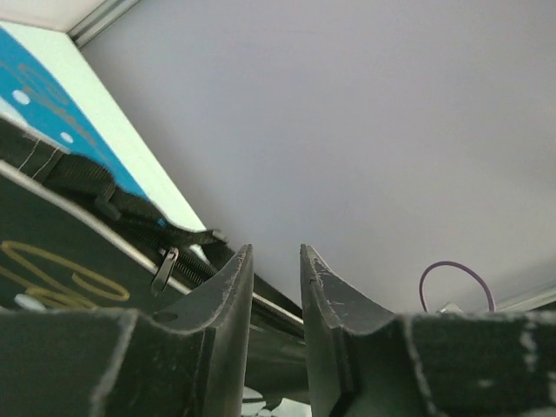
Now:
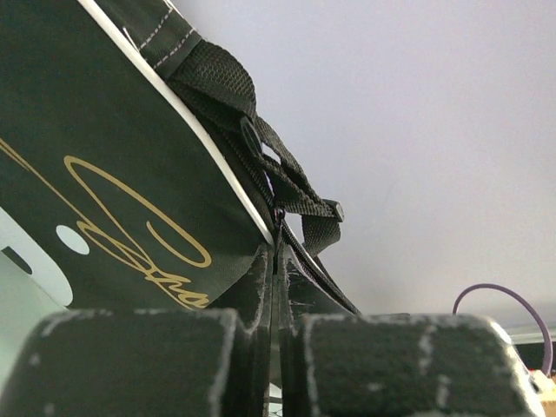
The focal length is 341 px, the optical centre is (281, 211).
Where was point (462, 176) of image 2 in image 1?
[404, 175]
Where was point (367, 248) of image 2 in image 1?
[342, 261]
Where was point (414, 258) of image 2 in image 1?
[388, 260]
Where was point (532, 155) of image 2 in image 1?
[456, 143]
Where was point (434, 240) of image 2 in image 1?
[400, 238]
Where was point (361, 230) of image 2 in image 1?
[332, 246]
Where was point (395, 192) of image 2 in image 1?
[351, 204]
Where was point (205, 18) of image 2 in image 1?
[145, 98]
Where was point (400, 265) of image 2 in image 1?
[377, 269]
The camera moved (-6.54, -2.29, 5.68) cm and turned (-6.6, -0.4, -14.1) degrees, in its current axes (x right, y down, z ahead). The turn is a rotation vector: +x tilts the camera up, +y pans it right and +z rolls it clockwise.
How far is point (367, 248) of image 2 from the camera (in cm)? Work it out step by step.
Same point in image 1: (342, 261)
Lens distortion: small
Corrected for the turn = (342, 261) rotated by (6.6, 0.4, 14.1) degrees = (335, 235)
Parallax in x = 335 - 367 = -32 px
Pixels from centre = 335 - 281 = 54 px
Depth = (focal length * move right - pixels from centre * move ahead) / parallax = (341 * (-6.54) - 54 * 5.68) / (-32) = (-2230.14 - 306.72) / (-32) = -2536.86 / (-32) = 79.3 cm
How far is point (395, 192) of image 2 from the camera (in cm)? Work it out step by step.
Same point in image 1: (351, 204)
Lens distortion: small
Corrected for the turn = (351, 204) rotated by (6.6, 0.4, 14.1) degrees = (358, 183)
Parallax in x = 358 - 395 = -37 px
Pixels from centre = 358 - 281 = 77 px
Depth = (focal length * move right - pixels from centre * move ahead) / parallax = (341 * (-6.54) - 77 * 5.68) / (-37) = (-2230.14 - 437.36) / (-37) = -2667.5 / (-37) = 72.1 cm
